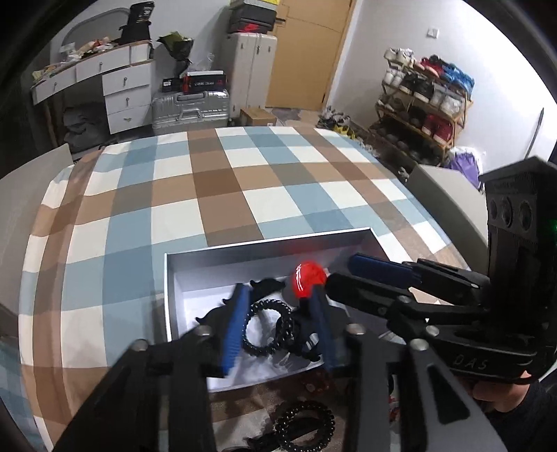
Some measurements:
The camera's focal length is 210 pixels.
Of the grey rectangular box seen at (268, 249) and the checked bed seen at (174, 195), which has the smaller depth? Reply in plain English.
I'd say the grey rectangular box.

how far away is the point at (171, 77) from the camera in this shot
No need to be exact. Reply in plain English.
Somewhere near 119 centimetres.

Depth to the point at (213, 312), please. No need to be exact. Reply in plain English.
9 centimetres.

